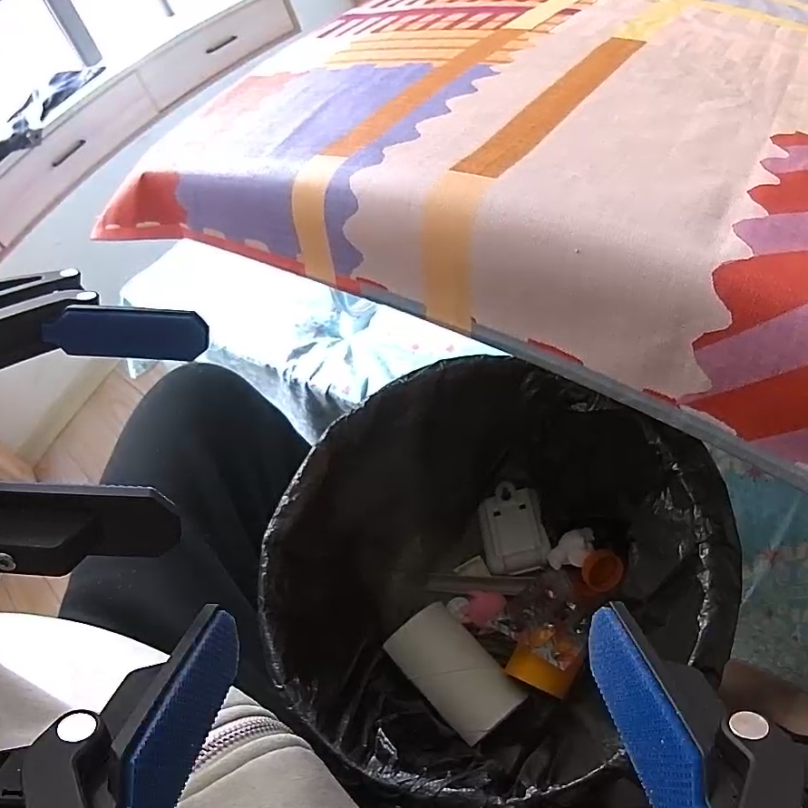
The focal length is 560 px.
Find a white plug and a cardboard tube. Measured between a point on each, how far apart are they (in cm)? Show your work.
White plug: pixel (510, 528), depth ≈ 38.9 cm
Cardboard tube: pixel (455, 676), depth ≈ 36.5 cm
Difference across the image ≈ 10.7 cm
Depth difference = 38.9 - 36.5 = 2.4 cm
Straight-line distance = √(difference across the image² + depth difference²) = √(10.7² + 2.4²) = 11.0 cm
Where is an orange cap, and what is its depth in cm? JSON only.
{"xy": [602, 569], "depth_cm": 34.0}
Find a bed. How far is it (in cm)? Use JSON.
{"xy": [606, 181], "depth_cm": 18.9}
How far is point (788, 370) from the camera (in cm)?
15.5
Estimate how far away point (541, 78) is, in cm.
24.4
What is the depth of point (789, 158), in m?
0.172
